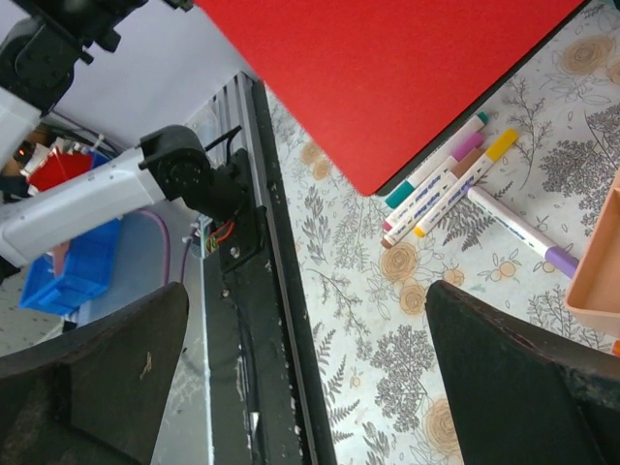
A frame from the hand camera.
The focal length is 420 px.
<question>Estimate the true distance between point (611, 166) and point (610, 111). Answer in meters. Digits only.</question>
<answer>0.048</answer>
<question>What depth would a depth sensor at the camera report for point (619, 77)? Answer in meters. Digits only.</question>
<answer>0.329</answer>
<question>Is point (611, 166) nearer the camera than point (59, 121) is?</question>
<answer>yes</answer>
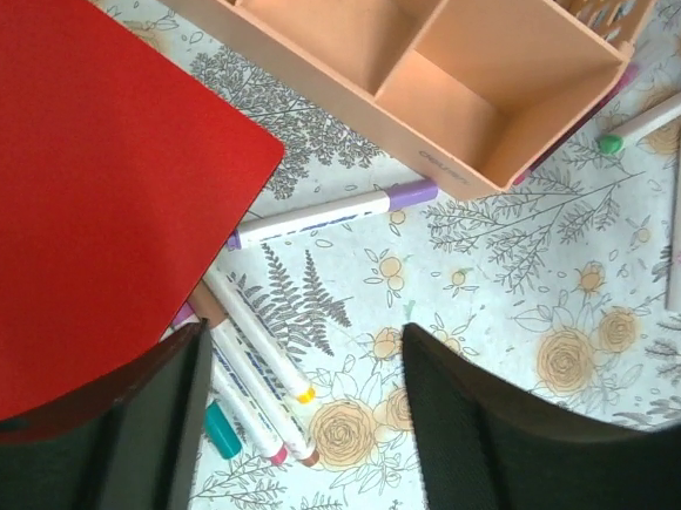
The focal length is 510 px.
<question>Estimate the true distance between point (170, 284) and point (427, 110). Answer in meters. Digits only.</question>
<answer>0.176</answer>
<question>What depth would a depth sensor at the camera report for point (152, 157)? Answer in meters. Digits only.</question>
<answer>0.244</answer>
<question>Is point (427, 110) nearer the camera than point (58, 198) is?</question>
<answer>no</answer>
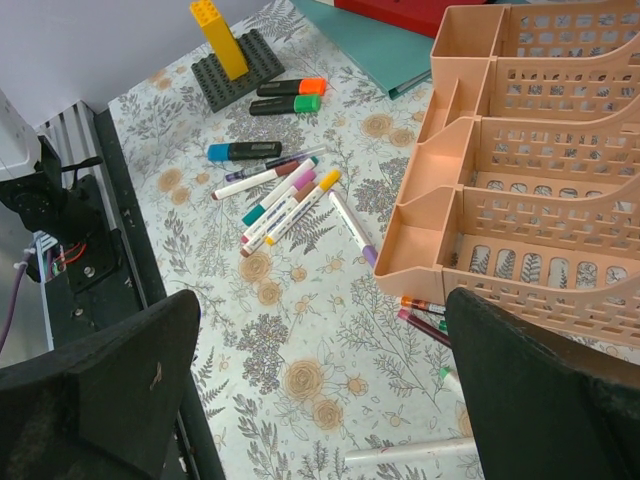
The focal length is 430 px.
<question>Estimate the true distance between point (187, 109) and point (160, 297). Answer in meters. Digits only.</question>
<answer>0.319</answer>
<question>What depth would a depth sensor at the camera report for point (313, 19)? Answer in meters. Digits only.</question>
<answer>0.693</answer>
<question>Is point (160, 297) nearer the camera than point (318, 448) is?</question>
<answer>no</answer>
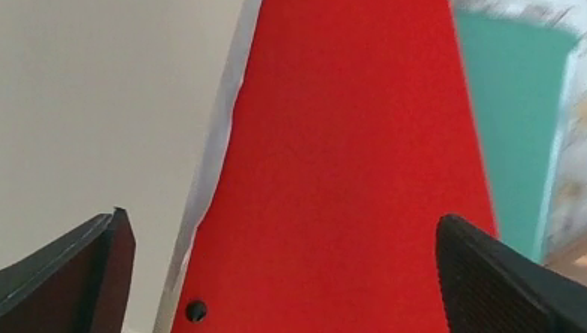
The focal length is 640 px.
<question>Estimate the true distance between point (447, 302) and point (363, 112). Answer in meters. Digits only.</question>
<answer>0.114</answer>
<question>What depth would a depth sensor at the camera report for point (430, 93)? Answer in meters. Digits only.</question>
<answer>0.241</answer>
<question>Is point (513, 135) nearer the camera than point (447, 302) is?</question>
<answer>no</answer>
